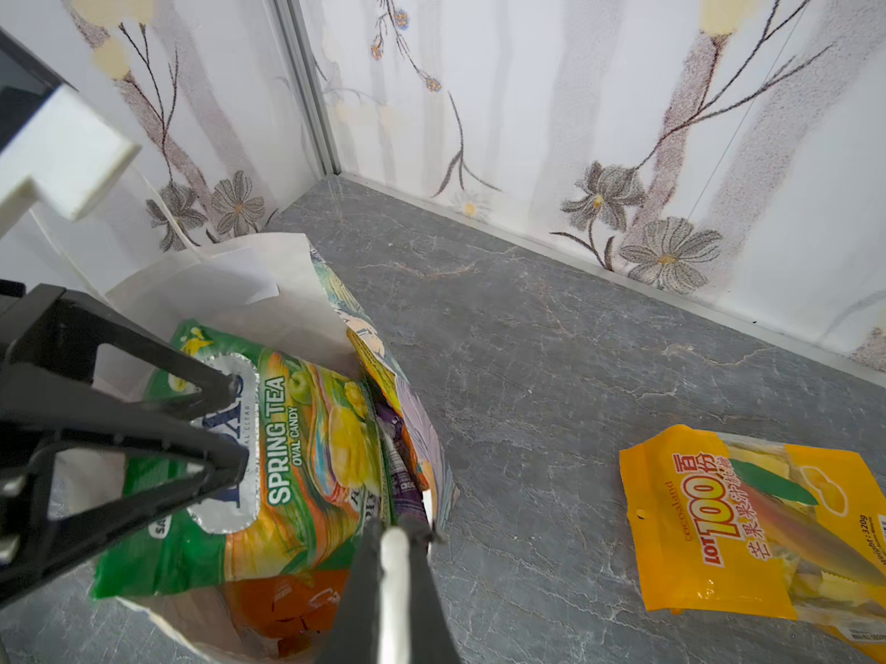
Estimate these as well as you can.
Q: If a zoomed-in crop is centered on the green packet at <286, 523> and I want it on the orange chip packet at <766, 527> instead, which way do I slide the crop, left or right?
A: Right
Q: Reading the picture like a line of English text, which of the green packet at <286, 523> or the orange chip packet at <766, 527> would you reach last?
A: The orange chip packet
